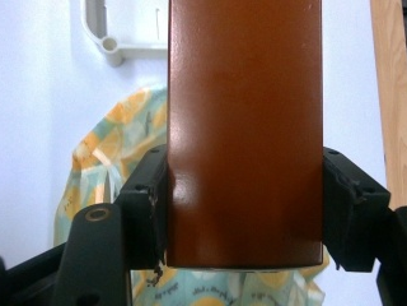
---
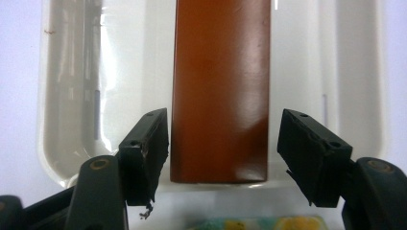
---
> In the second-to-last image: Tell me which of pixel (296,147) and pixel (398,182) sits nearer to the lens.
pixel (296,147)
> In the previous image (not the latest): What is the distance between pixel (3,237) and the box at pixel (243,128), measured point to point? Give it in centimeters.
27.9
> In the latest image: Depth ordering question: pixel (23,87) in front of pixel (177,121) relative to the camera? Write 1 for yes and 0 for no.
0
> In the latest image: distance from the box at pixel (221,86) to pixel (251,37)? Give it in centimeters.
2.9
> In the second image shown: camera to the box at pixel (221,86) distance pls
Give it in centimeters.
10.1
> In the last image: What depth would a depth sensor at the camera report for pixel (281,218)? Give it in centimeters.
16.0
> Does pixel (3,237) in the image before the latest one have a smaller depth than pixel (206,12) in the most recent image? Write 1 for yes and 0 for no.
0
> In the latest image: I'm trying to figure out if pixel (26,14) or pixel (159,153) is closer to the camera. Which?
pixel (159,153)
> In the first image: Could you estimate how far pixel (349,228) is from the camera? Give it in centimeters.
6.9
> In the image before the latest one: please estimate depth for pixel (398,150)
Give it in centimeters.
38.9
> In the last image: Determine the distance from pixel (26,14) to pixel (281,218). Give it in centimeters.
23.9
